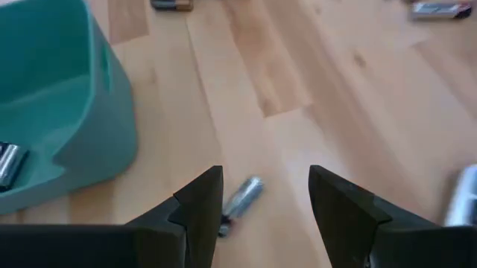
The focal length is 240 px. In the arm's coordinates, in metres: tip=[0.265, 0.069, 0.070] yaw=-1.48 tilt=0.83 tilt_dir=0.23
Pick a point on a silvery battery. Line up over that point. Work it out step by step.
Silvery battery: pixel (242, 197)
Where the gripper would land: (273, 205)
Gap right in the image ≈ -0.022 m
Gap up in the image ≈ 0.005 m
Image right, in the arm's axes = (cos(yaw), sin(yaw)) = (cos(-1.48), sin(-1.48)) = (0.091, -0.996)
Image up, in the arm's axes = (-sin(yaw), cos(yaw)) = (0.996, 0.091)
Move = gap right · image right + gap up · image up = -0.022 · (0.091, -0.996) + 0.005 · (0.996, 0.091) = (0.003, 0.022) m
New position = tip + move = (0.265, 0.069) + (0.003, 0.022) = (0.268, 0.091) m
Distance to move = √(0.003² + 0.022²) = 0.022 m
Lined up to begin with (within 0.02 m)? 0.022 ≥ 0.02, so no
